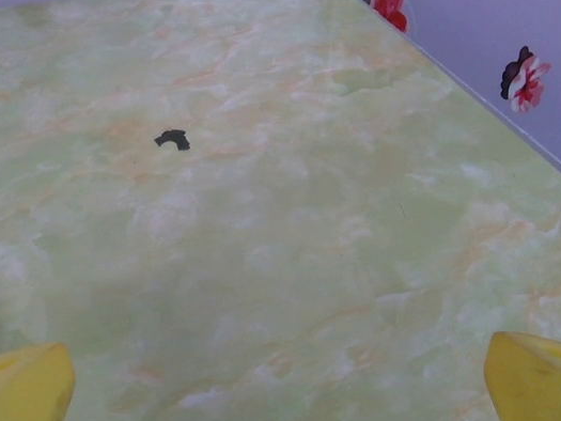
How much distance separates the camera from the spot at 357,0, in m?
0.355m
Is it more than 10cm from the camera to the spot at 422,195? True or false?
True
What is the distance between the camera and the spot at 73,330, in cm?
16.4cm
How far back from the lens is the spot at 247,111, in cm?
25.4cm
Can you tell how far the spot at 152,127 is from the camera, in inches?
9.6in
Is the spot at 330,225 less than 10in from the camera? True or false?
True
